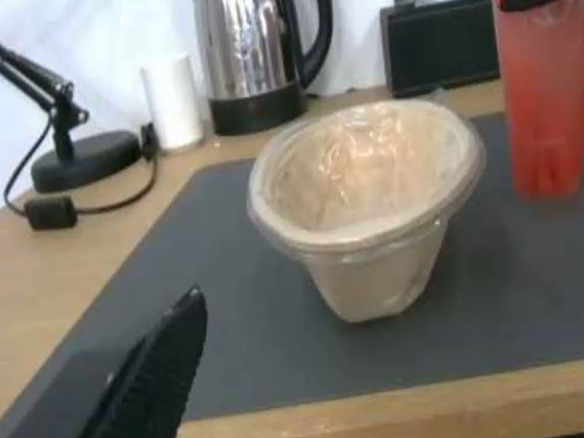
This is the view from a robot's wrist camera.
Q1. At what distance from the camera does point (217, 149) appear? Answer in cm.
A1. 70.2

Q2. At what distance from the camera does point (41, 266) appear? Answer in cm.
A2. 50.2

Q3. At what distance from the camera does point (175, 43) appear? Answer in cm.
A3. 86.3

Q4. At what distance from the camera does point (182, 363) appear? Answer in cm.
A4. 11.2

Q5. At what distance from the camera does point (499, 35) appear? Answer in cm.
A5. 36.1

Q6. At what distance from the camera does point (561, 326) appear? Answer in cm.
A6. 25.1

